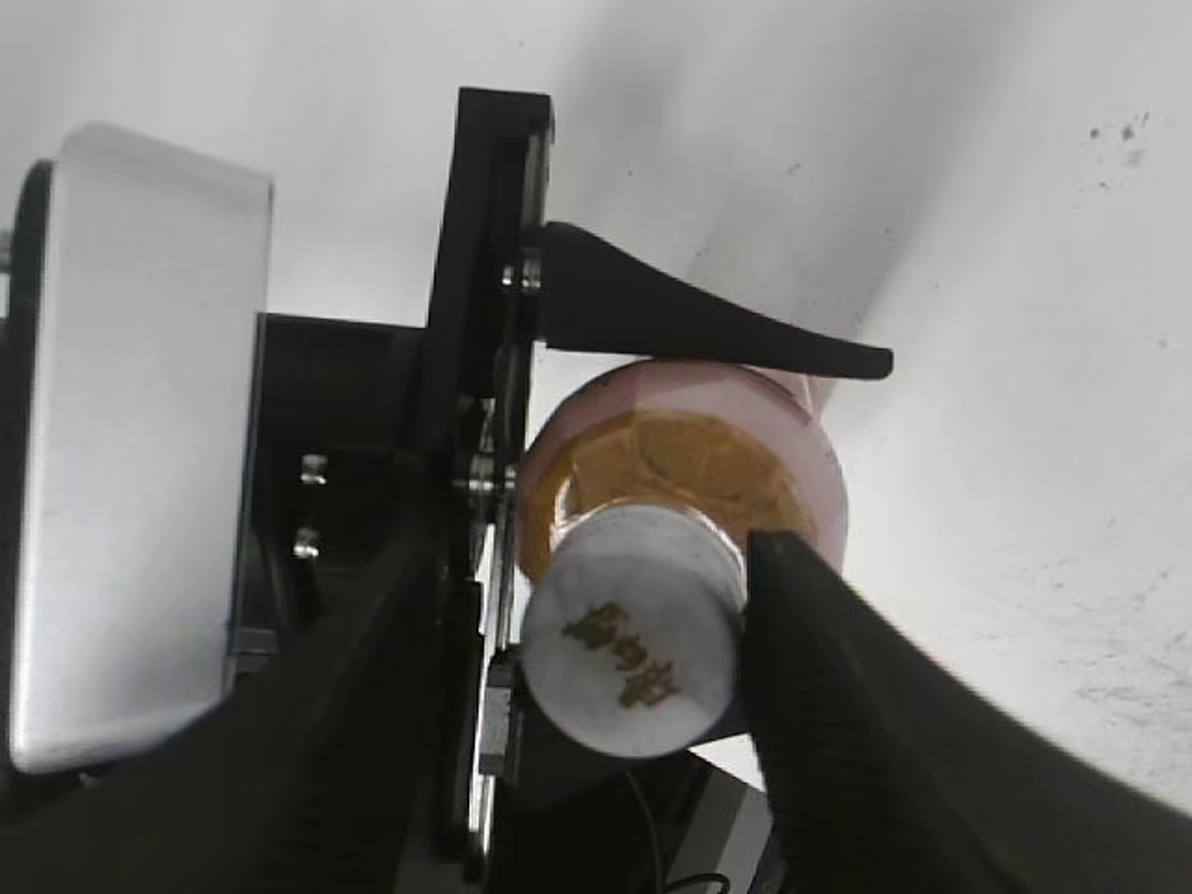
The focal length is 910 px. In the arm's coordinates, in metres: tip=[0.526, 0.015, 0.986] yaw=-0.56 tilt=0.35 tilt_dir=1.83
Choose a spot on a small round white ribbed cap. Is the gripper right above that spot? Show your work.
Small round white ribbed cap: pixel (630, 624)
Where the gripper would land: (591, 604)
Error right in the picture ≈ 0.006 m
Error up in the picture ≈ -0.001 m
Picture right, in the arm's axes = (cos(yaw), sin(yaw)) = (cos(-0.56), sin(-0.56)) = (0.847, -0.531)
Picture up, in the arm's axes = (-sin(yaw), cos(yaw)) = (0.531, 0.847)
Move = error right × picture right + error up × picture up = 0.006 × (0.847, -0.531) + (-0.001) × (0.531, 0.847) = (0.005, -0.004) m
New position = tip + move = (0.526, 0.015) + (0.005, -0.004) = (0.531, 0.011) m
Distance to move = √(0.005² + (-0.004)²) = 0.006 m
Lined up (within 0.02 m)? 0.006 < 0.02, so yes
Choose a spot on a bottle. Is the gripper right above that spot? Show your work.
Bottle: pixel (673, 457)
Where the gripper would land: (591, 604)
Error right in the picture ≈ 0.003 m
Error up in the picture ≈ 0.010 m
Picture right, in the arm's axes = (cos(yaw), sin(yaw)) = (cos(-0.56), sin(-0.56)) = (0.847, -0.531)
Picture up, in the arm's axes = (-sin(yaw), cos(yaw)) = (0.531, 0.847)
Move = error right × picture right + error up × picture up = 0.003 × (0.847, -0.531) + 0.010 × (0.531, 0.847) = (0.008, 0.007) m
New position = tip + move = (0.526, 0.015) + (0.008, 0.007) = (0.534, 0.022) m
Distance to move = √(0.008² + 0.007²) = 0.011 m
Lined up (within 0.02 m)? 0.011 < 0.02, so yes
